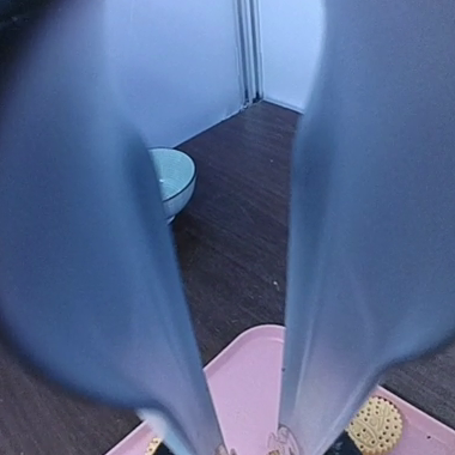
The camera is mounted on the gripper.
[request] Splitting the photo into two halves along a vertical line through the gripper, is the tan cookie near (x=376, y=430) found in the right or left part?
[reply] Right
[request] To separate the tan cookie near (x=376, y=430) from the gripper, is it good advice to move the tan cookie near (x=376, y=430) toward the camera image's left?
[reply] No
